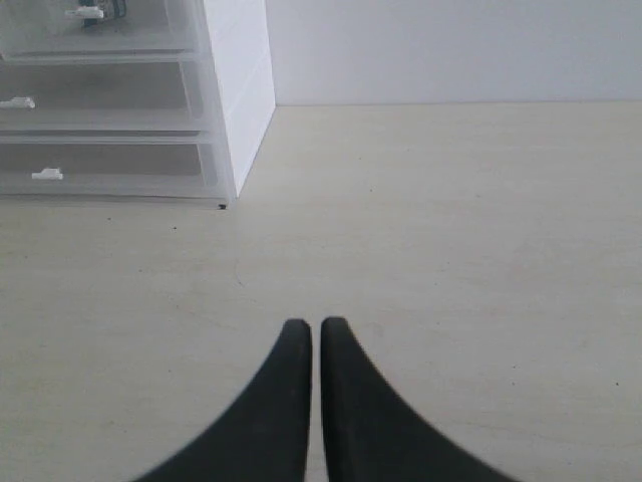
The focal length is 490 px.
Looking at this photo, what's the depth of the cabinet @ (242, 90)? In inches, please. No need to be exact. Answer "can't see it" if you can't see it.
20 inches

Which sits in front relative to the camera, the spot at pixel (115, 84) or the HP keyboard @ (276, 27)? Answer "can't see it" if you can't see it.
can't see it

